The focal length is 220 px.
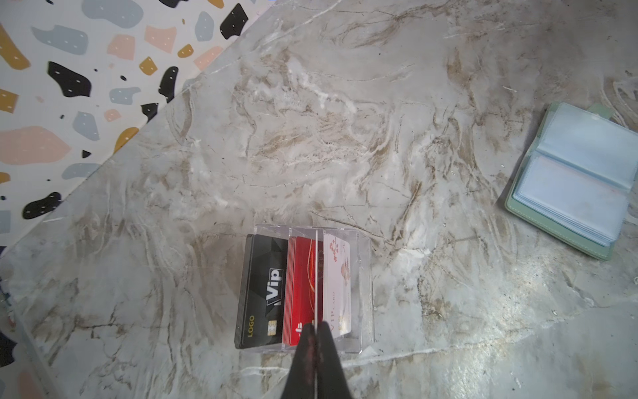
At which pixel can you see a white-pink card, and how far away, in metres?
[336, 283], 0.213 metres

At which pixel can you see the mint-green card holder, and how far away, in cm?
(573, 179), 24.6 cm

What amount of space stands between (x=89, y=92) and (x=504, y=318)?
55.0 cm

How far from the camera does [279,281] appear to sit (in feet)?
0.683

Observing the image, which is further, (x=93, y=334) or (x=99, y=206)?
(x=99, y=206)

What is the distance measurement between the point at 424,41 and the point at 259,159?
297mm

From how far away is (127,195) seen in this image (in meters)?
0.312

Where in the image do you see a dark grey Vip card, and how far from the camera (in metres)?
(264, 290), 0.198 metres

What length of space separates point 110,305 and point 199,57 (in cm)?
36.5

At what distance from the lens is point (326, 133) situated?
30.8 cm

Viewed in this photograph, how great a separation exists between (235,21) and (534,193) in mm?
495

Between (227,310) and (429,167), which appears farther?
(429,167)

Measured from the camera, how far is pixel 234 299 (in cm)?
25.8

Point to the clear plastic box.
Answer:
[362,286]

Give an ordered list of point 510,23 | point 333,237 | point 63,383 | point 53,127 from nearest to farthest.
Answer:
point 333,237 < point 63,383 < point 53,127 < point 510,23

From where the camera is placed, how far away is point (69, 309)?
27.5 cm

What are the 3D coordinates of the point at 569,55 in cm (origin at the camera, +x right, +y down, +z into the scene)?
(34.4, -19.7, 30.5)

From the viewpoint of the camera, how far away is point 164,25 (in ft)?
1.041

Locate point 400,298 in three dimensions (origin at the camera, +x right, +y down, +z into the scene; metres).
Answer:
(0.092, 0.089, 0.241)

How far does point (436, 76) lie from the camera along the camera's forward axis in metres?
0.317

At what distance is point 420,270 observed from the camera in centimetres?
24.7
